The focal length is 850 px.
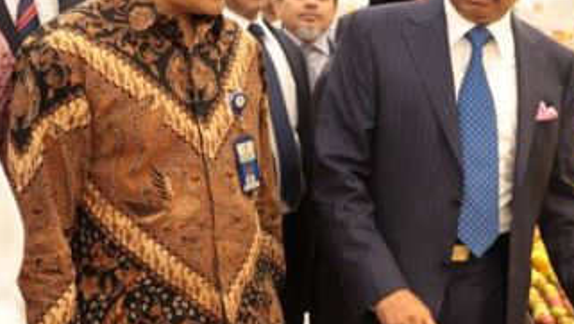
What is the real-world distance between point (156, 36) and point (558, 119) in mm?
1055

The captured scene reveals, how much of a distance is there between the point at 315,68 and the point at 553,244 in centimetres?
174

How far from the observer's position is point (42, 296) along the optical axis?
1.47 meters

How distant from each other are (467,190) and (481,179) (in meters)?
0.04

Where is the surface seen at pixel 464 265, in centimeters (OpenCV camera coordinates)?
(42, 25, 201)

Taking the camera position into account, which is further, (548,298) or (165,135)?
(548,298)

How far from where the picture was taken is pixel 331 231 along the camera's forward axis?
2010 millimetres

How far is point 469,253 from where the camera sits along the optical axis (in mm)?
1999

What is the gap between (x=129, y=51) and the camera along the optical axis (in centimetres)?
157

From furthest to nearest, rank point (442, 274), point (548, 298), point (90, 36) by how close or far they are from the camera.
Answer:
point (548, 298) → point (442, 274) → point (90, 36)

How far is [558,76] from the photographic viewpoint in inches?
82.4

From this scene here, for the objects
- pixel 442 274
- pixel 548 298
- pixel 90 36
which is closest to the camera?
pixel 90 36

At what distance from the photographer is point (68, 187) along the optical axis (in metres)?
1.53

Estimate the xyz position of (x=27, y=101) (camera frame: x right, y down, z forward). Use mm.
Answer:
(-426, -102, 1494)

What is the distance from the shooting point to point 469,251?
200 cm

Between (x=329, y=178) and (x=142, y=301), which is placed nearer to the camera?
(x=142, y=301)

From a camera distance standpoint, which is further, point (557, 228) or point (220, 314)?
point (557, 228)

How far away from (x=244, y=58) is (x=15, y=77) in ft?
1.49

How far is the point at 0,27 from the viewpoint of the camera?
2.17m

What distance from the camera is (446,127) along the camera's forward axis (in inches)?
76.5

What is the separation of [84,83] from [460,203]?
88 centimetres

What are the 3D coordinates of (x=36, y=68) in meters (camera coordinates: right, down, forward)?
(-0.41, -0.16, 1.50)

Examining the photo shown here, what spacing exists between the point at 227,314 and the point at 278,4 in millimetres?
2649
